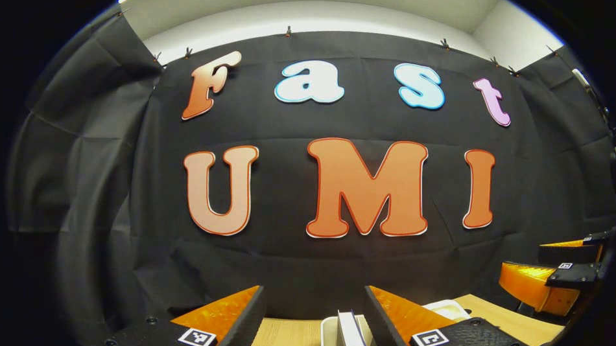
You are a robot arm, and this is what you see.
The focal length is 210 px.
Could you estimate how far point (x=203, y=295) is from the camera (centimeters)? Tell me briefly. From the viewpoint of this photo, point (x=203, y=295) is 49.8 centimeters away.
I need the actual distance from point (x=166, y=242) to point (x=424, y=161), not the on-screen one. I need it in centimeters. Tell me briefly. The distance separating point (x=166, y=242) and point (x=424, y=161) is roughly 86.2 centimeters.
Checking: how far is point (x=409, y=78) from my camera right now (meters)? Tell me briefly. The estimated depth of point (x=409, y=78) from the camera is 0.565 meters.
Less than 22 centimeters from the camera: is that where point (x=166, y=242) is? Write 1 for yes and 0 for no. 0
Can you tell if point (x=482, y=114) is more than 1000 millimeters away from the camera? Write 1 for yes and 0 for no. 0
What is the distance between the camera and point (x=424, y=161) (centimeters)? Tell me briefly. Point (x=424, y=161) appears at a camera distance of 52.3 centimeters.
